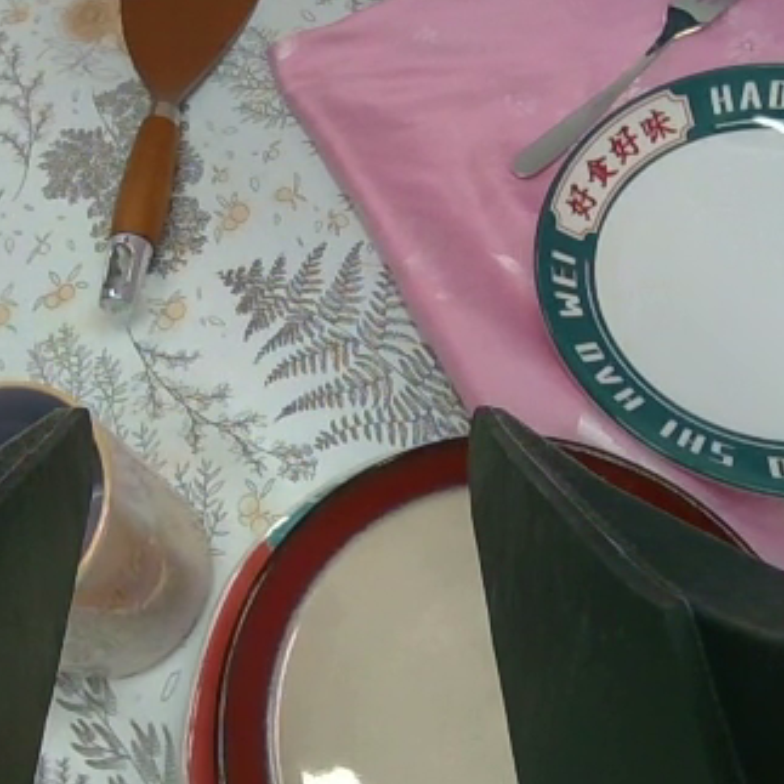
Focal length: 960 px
To center on the red-rimmed plate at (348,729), the arm must translate right.
